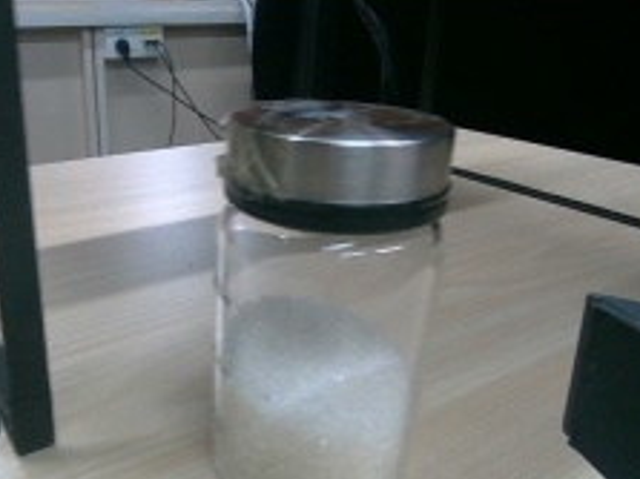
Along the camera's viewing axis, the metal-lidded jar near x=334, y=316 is 0.180 m out.
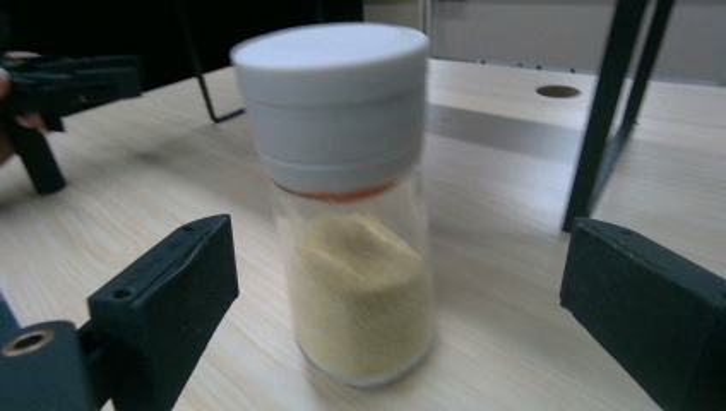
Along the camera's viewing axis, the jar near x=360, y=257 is 0.173 m out.
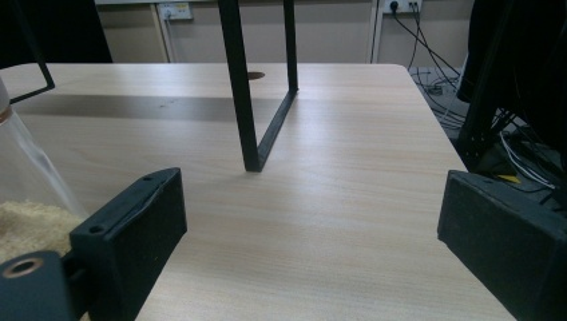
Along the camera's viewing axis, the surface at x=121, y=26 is 1.648 m out.
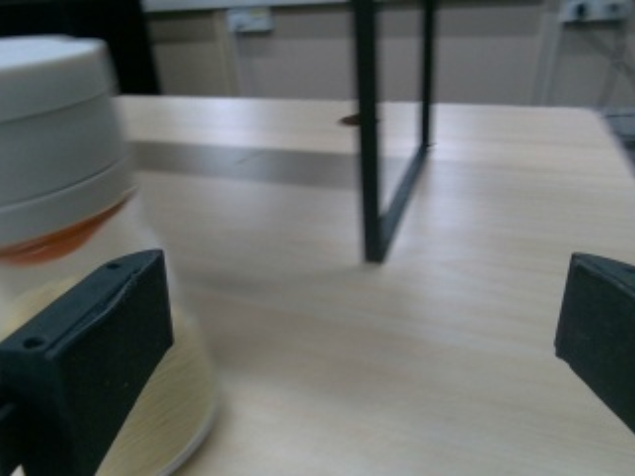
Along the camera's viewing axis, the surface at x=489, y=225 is 0.358 m out.
